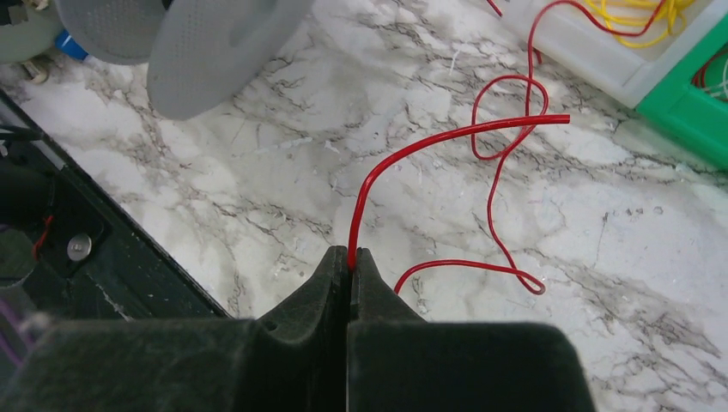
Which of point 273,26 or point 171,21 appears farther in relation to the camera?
point 273,26

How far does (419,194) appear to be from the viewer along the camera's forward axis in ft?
1.03

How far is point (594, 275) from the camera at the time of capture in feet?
0.89

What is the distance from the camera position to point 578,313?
268 mm

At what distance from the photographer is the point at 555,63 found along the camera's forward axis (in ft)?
1.01

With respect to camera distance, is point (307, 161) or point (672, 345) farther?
point (307, 161)

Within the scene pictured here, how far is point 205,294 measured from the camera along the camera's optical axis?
13.49 inches

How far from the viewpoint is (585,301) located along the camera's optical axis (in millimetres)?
268

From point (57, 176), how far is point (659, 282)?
1.895 feet

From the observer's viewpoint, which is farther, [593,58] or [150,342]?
[593,58]

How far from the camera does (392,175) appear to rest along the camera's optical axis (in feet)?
1.06

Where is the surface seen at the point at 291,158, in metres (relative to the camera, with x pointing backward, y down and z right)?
(-0.349, -0.047, -0.070)

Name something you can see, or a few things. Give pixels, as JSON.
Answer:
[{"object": "wire", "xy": [429, 142]}]

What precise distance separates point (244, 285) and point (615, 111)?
13.48 inches

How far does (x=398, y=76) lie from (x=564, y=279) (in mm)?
219

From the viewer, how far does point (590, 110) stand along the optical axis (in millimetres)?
295

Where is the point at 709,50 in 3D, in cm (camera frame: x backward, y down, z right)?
(-22.2, -9.5, 20.6)

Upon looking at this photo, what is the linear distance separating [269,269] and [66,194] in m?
0.26
